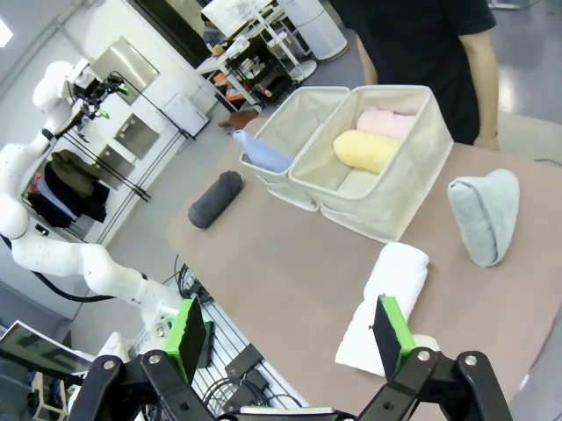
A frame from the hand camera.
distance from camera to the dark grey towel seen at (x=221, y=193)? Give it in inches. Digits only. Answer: 38.0
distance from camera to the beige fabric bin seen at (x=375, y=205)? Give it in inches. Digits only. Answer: 20.1
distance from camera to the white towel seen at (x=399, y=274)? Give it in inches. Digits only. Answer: 18.3
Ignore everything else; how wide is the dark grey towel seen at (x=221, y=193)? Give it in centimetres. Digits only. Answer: 7.7
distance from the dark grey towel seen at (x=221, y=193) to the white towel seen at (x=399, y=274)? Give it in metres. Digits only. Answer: 0.641
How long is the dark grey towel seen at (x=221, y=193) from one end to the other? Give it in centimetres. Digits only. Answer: 21.1
